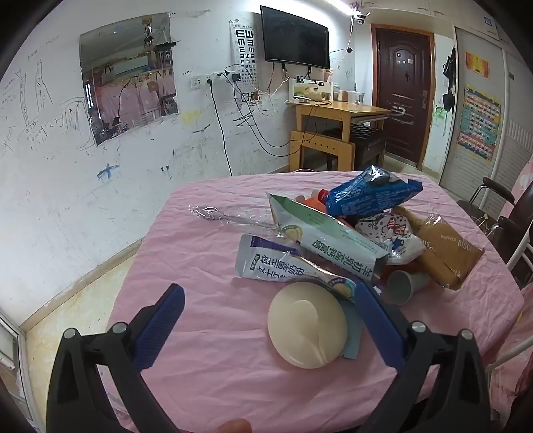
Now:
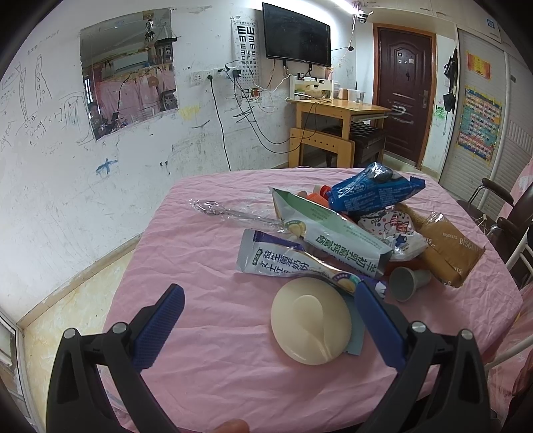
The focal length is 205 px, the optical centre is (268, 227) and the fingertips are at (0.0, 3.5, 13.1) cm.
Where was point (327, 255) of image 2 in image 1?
[324, 260]
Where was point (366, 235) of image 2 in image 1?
[363, 239]
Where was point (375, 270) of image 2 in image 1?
[371, 275]
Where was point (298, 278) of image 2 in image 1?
[295, 283]
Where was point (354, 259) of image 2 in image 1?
[350, 264]
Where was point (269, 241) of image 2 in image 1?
[266, 246]
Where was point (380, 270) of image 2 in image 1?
[376, 274]
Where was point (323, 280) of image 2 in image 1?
[319, 285]
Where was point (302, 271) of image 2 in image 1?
[299, 276]
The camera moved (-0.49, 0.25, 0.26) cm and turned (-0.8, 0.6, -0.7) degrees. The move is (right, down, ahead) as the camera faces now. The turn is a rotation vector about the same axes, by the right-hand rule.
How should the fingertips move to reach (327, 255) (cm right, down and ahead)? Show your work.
In image 1: (324, 260)
Lens distortion: small
Without the rotation = (324, 260) rotated by (0.8, -0.6, 0.7) degrees = (321, 258)
Shift in x = 321 - 327 = -6 px, too small to triangulate
Depth by eye ~ 17.4 cm
Right of the camera ~ 5.2 cm
Down from the camera ~ 2.5 cm
Offset = (right, down, depth) - fingertips = (5.2, 2.5, 17.4) - (0.0, 3.5, 13.1) = (5.2, -1.0, 4.3) cm
Between the fingers? no
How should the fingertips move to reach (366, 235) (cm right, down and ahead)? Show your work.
In image 1: (363, 239)
Lens distortion: small
Without the rotation = (363, 239) rotated by (0.8, -0.6, 0.7) degrees = (360, 237)
Shift in x = 360 - 366 = -6 px, too small to triangulate
Depth by eye ~ 16.4 cm
Right of the camera ~ 8.6 cm
Down from the camera ~ 0.7 cm
Offset = (right, down, depth) - fingertips = (8.6, 0.7, 16.4) - (0.0, 3.5, 13.1) = (8.6, -2.8, 3.3) cm
Between the fingers? no
